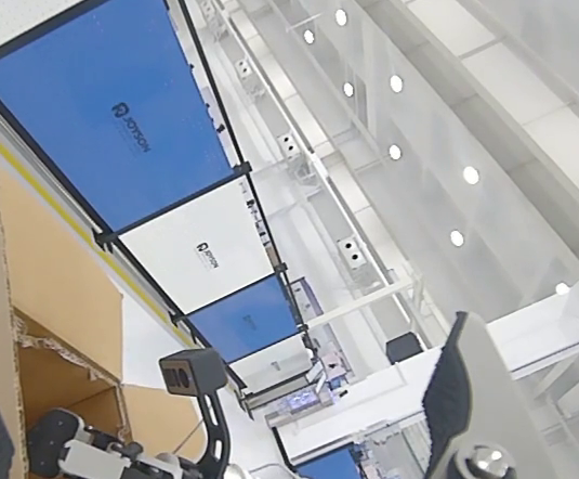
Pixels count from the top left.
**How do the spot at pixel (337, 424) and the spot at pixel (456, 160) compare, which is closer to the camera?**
spot at pixel (337, 424)

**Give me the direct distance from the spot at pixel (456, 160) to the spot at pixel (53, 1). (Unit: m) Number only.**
8.47

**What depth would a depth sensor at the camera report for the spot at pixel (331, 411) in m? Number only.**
7.47

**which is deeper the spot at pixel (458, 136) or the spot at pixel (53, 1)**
spot at pixel (458, 136)

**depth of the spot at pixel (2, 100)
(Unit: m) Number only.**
2.38

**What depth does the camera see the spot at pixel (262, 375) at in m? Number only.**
6.32

